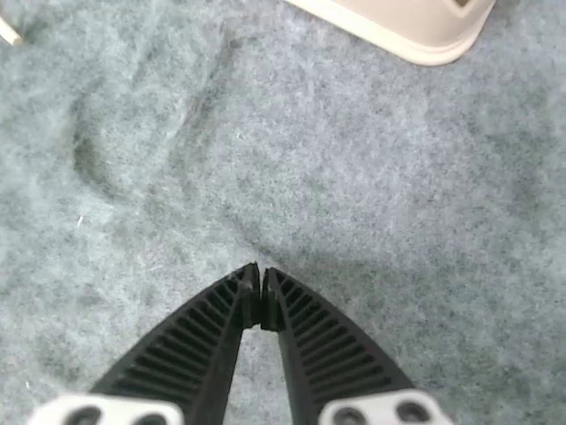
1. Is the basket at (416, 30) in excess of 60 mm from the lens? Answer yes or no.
Yes.
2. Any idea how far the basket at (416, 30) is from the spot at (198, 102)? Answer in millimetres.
Approximately 80 mm.
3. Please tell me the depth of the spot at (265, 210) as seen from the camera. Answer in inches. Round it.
Approximately 6 in.
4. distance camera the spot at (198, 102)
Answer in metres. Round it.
Approximately 0.15 m.
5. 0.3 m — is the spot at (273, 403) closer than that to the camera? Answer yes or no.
Yes.
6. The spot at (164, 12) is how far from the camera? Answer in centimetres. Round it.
Approximately 15 cm.
